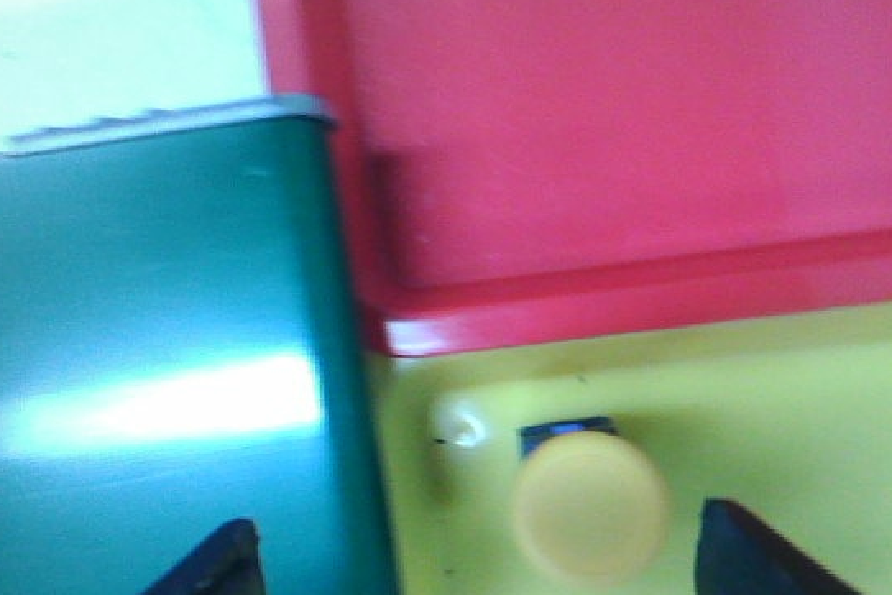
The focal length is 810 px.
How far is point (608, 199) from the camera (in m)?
0.27
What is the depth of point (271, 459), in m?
0.20
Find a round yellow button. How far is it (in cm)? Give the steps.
Location: (590, 507)
Edge pixels: (513, 500), (667, 500)
Apparent span = 667 − 513 = 154 px
Actual span ≈ 3.6 cm
Depth = focal length × actual span ÷ apparent span = 810 × 3.6 ÷ 154 = 18.9 cm
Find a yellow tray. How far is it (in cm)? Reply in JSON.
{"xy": [838, 423], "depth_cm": 26.4}
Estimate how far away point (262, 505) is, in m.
0.20
